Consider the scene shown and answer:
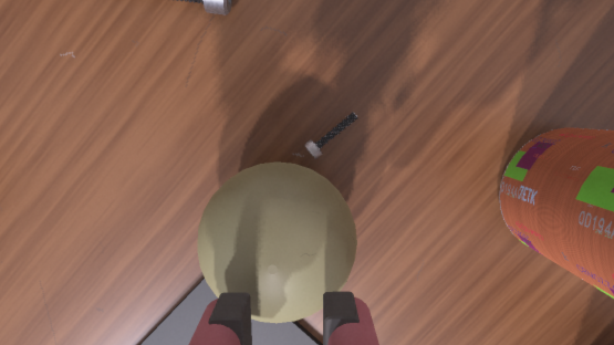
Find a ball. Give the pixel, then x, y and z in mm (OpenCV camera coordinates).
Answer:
(278,240), at (-8, 20, 128)

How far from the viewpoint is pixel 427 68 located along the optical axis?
176mm

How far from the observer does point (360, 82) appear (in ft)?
0.578

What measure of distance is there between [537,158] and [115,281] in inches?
7.03

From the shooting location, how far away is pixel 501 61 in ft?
0.576

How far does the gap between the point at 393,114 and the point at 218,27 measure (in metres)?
0.078

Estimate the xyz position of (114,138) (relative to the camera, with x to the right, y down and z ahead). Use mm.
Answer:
(-79, -14, 179)

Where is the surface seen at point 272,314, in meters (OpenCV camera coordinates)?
(-0.011, 0.045, 0.137)

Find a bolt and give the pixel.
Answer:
[329, 136]

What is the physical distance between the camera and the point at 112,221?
184mm

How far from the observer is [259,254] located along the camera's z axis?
12.8 centimetres

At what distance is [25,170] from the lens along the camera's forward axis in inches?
7.10

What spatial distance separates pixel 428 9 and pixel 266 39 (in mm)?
65

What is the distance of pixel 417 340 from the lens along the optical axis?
19.3 cm

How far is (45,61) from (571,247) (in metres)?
0.202

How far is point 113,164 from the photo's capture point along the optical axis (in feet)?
0.591
